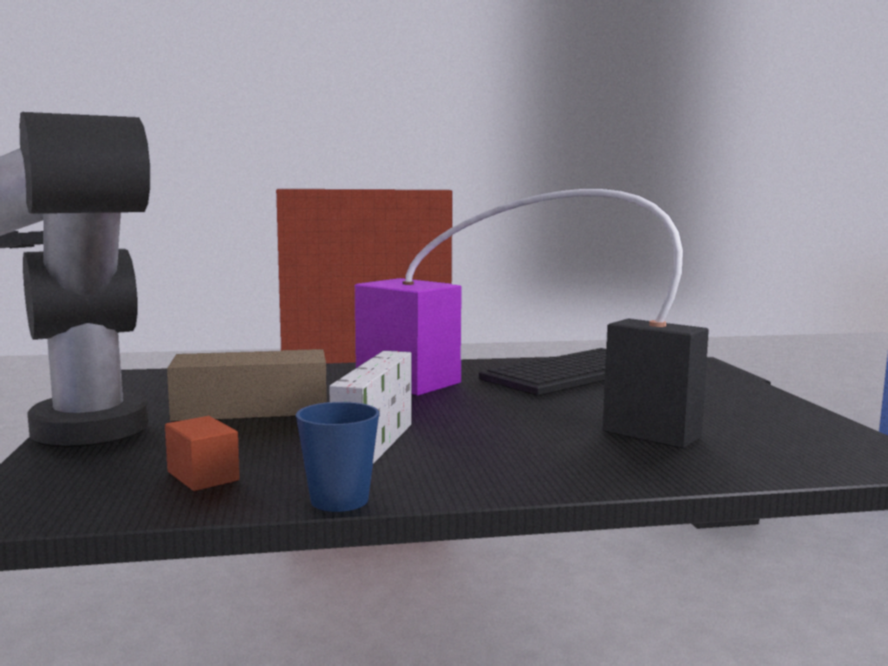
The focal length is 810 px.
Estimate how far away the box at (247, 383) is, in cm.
104.4
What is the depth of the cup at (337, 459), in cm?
81.7
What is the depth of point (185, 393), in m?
1.045
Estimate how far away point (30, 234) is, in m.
1.229
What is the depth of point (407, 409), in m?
1.020
